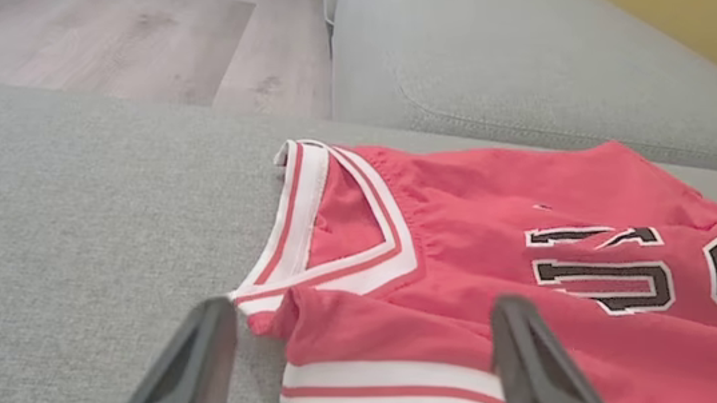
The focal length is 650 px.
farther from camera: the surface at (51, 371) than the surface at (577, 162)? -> no
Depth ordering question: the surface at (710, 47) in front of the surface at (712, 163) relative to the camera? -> no
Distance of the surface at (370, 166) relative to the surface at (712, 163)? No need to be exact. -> 50cm
